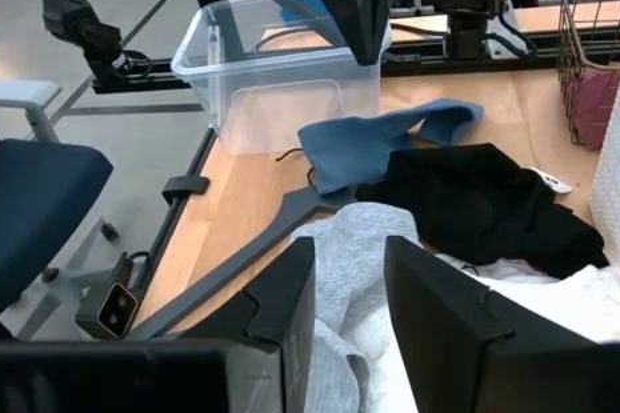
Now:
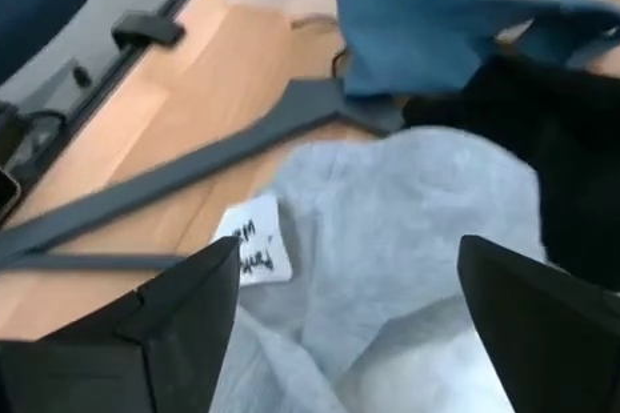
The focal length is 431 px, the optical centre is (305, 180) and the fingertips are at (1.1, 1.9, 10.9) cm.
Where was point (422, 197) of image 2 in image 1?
[353, 235]
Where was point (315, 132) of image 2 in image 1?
[307, 222]
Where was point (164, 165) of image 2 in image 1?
[221, 265]
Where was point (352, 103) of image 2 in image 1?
[325, 198]
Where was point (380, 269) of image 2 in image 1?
[342, 272]
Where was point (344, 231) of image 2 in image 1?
[325, 261]
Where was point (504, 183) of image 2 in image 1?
[391, 220]
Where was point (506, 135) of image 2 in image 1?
[413, 195]
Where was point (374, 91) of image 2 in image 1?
[336, 188]
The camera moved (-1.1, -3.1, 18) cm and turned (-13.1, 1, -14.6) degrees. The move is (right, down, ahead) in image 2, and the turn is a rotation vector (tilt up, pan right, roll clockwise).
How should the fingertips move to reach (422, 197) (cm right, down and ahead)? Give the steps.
In image 1: (353, 235)
Lens distortion: small
Corrected for the turn = (353, 235) rotated by (13.1, -1, 14.6) degrees = (342, 146)
Disparity in x = 342 - 422 = -80 px
Pixels from centre = 342 - 305 = 37 px
Depth = (focal length · move right - pixels from centre · move ahead) / disparity = (431 · (-1.1) - 37 · 18) / (-80) = (-474.1 - 666) / (-80) = -1140.1 / (-80) = 14.3 cm
Right of the camera = (x - centre x) · depth / focal length = (422 - 305) · 14.3 / 431 = 3.9 cm
Down from the camera = (y - centre y) · depth / focal length = (197 - 180) · 14.3 / 431 = 0.6 cm
From the fingertips = (right, down, depth) - fingertips = (3.9, 0.6, 14.3) - (1.1, 1.9, 10.9) = (2.8, -1.3, 3.4) cm
Is that point where the fingertips would close? no
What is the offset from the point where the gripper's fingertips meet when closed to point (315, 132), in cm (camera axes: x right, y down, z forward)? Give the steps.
In image 1: (307, 222)
Lens distortion: small, but the point shifts too little to triangulate reliably
Depth ≈ 32.0 cm
Right of the camera = (x - centre x) · depth / focal length = (315 - 305) · 32.0 / 431 = 0.7 cm
Down from the camera = (y - centre y) · depth / focal length = (132 - 180) · 32.0 / 431 = -3.6 cm
From the fingertips = (right, down, depth) - fingertips = (0.7, -3.6, 32.0) - (1.1, 1.9, 10.9) = (-0.4, -5.5, 21.1) cm
Is that point where the fingertips would close? no
